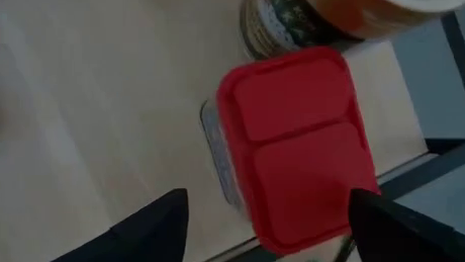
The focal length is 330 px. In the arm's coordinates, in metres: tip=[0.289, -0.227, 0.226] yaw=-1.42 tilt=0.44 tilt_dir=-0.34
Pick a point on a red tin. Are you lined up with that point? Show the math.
Red tin: pixel (296, 150)
Going straight down, the gripper lands at: (270, 202)
Error right in the picture ≈ 0.008 m
Error up in the picture ≈ 0.017 m
Picture right, in the arm's axes = (cos(yaw), sin(yaw)) = (cos(-1.42), sin(-1.42)) = (0.150, -0.989)
Picture up, in the arm's axes = (-sin(yaw), cos(yaw)) = (0.989, 0.150)
Move = error right × picture right + error up × picture up = 0.008 × (0.150, -0.989) + 0.017 × (0.989, 0.150) = (0.018, -0.005) m
Goal = tip + move = (0.289, -0.227) + (0.018, -0.005) = (0.307, -0.232) m
Distance to move = √(0.018² + (-0.005)²) = 0.019 m
Lined up (within 0.02 m)? 0.019 < 0.02, so yes
